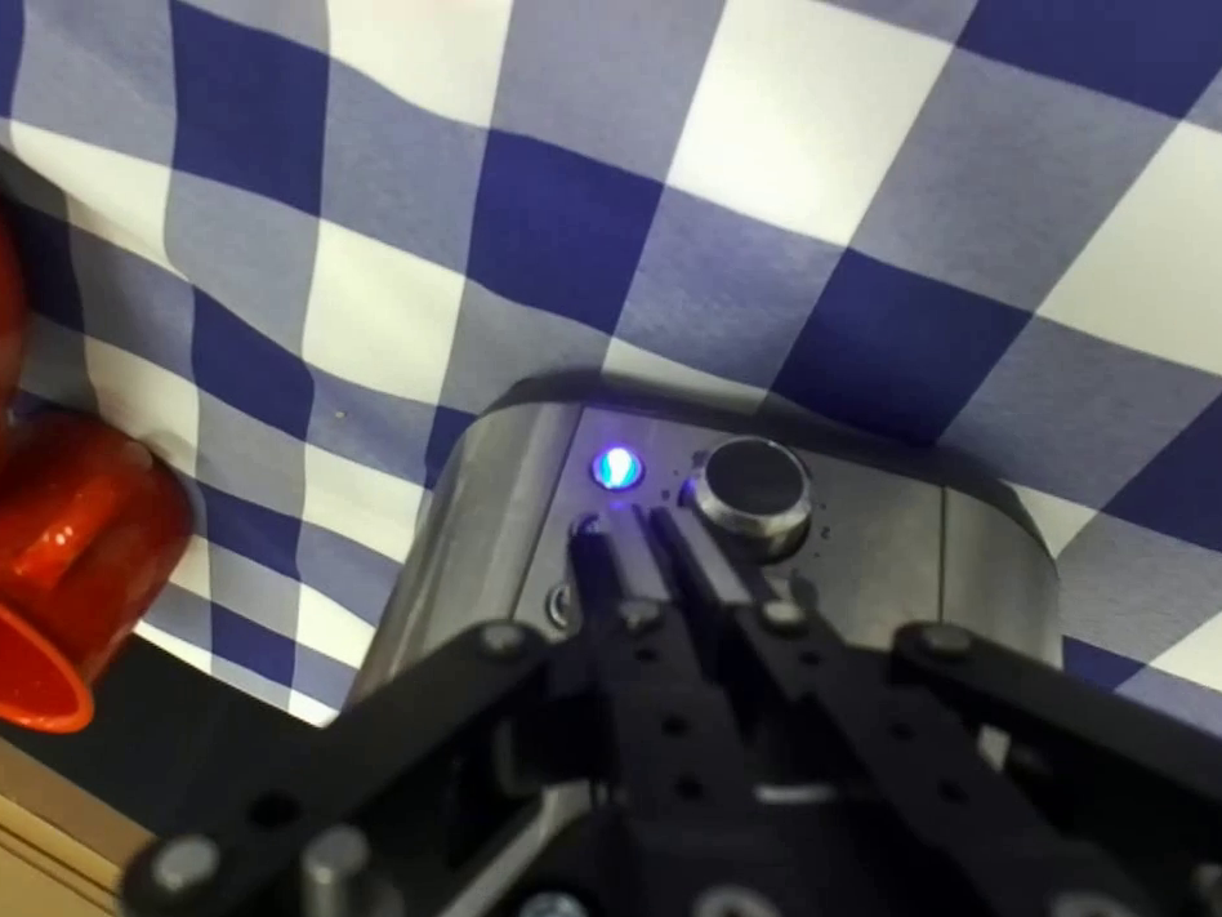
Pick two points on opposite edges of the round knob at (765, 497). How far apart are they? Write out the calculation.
Real span: about 2.4 cm
Edge pixels: (706, 456), (806, 525)
Span in the image = sqrt((806 - 706)^2 + (525 - 456)^2) = 121 px
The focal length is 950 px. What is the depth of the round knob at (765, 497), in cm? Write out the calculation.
Distance = focal length * real span / span in the image = 950 * 2.4 / 121 = 18.8 cm
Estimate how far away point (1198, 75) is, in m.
0.16
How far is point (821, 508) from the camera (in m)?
0.21
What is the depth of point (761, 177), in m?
0.20
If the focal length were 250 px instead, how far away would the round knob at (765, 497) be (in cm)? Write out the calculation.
Distance = focal length * real span / span in the image = 250 * 2.4 / 121 = 5.0 cm
